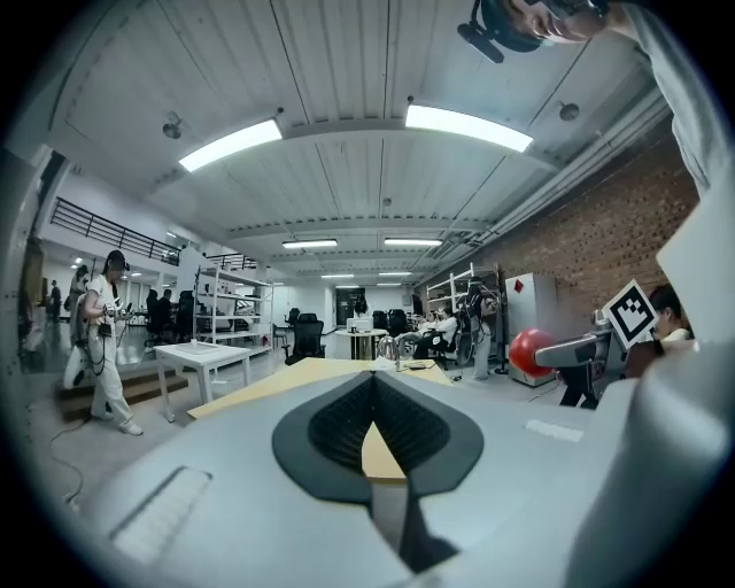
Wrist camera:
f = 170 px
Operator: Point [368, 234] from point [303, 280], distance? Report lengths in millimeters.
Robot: 2787 millimeters
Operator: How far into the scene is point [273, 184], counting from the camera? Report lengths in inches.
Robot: 80.5 inches
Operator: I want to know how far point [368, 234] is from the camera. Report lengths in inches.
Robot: 151.5 inches
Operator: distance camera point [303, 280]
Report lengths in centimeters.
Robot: 540.8 centimeters
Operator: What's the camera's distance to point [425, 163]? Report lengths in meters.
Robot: 1.819 meters
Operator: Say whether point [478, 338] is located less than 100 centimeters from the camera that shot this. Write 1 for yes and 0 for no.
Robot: 0
